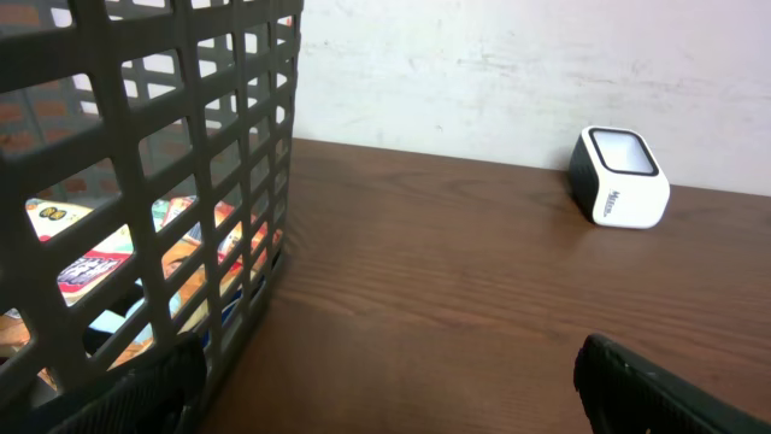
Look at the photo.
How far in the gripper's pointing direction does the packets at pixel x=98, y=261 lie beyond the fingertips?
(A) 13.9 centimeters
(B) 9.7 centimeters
A
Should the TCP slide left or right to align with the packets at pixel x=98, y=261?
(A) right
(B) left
B
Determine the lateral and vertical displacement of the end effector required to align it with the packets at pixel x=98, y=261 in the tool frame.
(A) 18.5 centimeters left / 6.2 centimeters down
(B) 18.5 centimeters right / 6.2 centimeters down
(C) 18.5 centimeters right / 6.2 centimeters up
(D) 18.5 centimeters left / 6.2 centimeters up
A
